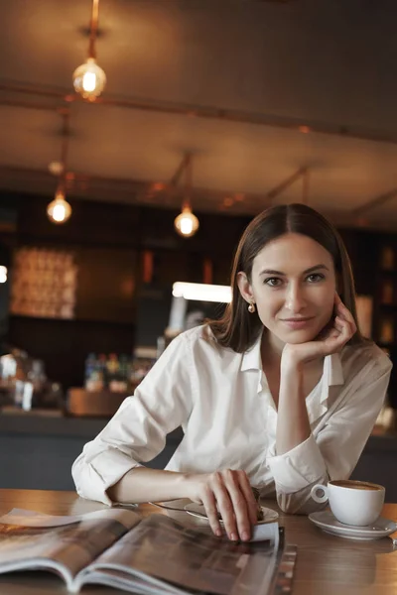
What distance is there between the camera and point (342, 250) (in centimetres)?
164

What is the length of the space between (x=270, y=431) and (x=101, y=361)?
5.00 metres

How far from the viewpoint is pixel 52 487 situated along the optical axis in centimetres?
266

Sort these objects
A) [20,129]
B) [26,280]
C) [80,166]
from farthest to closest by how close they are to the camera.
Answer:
[26,280], [80,166], [20,129]

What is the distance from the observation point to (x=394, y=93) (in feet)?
11.7

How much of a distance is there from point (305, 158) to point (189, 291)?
2.23 m

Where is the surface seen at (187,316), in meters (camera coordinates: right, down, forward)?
(-0.11, 0.18, 6.66)

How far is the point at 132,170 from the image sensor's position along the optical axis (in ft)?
18.3

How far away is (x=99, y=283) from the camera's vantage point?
21.9 feet

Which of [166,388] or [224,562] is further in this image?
[166,388]

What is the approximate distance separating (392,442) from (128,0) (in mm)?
2090

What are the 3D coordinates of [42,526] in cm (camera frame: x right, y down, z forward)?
(-21, 31, 97)

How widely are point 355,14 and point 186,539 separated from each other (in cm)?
251

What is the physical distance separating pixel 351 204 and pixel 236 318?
4.76 meters

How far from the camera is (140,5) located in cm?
292

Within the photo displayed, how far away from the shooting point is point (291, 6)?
2844mm

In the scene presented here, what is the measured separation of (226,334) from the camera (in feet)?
5.58

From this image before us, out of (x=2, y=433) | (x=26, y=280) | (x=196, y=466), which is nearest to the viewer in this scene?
(x=196, y=466)

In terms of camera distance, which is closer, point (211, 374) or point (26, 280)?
point (211, 374)

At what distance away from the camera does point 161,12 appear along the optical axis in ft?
9.68

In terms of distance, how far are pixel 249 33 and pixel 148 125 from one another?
1.47m

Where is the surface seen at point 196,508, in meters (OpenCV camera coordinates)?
(0.00, 0.36, 1.21)
